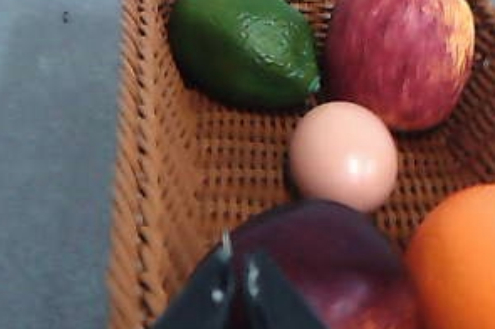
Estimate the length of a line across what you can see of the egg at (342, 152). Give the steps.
True span: about 4.4 cm
Edges: (290, 140), (396, 166)
Apparent span = sqrt((396 - 290)^2 + (166 - 140)^2) = 109 px
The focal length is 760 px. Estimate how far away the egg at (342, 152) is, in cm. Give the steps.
Distance = focal length * true span / apparent span = 760 * 4.4 / 109 = 30.7 cm
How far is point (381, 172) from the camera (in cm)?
29.4
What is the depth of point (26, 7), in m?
0.464
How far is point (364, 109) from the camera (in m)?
0.328
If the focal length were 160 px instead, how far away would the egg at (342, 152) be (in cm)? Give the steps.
Distance = focal length * true span / apparent span = 160 * 4.4 / 109 = 6.5 cm
